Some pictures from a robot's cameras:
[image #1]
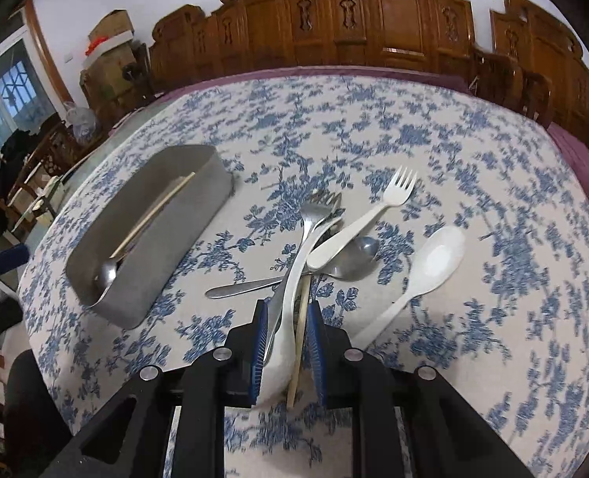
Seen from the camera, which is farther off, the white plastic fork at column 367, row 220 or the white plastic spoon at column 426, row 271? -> The white plastic fork
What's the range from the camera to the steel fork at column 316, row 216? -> ~8.1 inches
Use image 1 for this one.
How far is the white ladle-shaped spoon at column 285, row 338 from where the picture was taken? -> ~6.1 inches
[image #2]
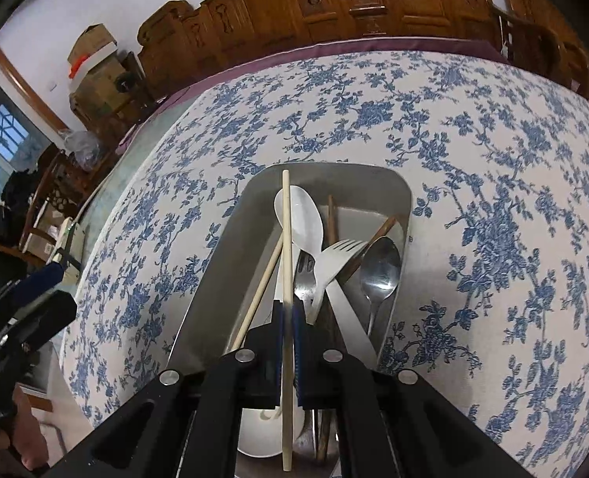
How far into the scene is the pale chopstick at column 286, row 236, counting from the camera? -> ~5.8 inches
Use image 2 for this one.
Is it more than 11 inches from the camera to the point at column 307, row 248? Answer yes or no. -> No
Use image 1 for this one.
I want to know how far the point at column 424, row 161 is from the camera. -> ~9.8 inches
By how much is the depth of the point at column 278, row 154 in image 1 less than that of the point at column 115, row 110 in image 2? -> 32.9 inches
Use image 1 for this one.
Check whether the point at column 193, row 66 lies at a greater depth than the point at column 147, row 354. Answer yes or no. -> Yes
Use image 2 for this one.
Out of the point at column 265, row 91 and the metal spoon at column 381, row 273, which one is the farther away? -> The point at column 265, row 91
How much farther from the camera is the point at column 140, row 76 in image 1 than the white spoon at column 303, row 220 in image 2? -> 40.8 inches
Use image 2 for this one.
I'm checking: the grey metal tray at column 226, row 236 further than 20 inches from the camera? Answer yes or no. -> No
